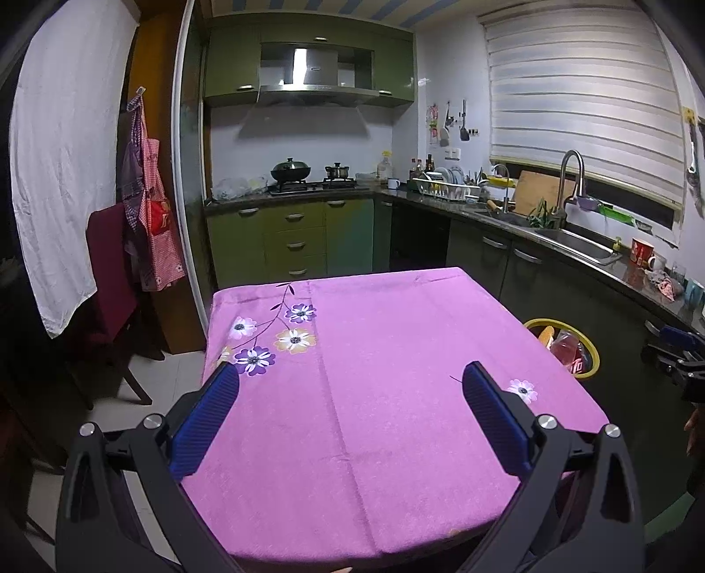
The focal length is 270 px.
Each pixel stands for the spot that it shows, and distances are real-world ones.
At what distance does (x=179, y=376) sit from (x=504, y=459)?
5.439 feet

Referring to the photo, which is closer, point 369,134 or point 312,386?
point 312,386

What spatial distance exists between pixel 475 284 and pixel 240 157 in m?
2.195

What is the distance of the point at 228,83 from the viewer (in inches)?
56.26

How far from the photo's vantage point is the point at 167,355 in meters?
1.425

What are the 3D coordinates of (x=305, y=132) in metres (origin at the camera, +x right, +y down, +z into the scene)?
(-0.404, -1.408, 2.131)

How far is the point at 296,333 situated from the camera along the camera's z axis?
1.610ft

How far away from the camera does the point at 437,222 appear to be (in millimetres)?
1416

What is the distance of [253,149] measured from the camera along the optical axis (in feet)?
6.685

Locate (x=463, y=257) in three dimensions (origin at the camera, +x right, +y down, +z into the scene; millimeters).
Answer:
(568, -159, 1277)

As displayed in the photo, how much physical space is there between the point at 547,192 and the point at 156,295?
89.98 inches

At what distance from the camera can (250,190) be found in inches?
78.91

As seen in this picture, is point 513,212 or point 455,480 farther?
point 513,212

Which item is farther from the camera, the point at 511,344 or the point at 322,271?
the point at 322,271

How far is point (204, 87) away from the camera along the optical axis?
137.5cm

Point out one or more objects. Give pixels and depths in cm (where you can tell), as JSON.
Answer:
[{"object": "dark red chair", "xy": [110, 273]}, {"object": "cloth", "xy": [396, 352], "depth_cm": 44.0}]

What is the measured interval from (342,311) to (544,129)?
166.3 cm

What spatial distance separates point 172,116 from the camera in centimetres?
87.9
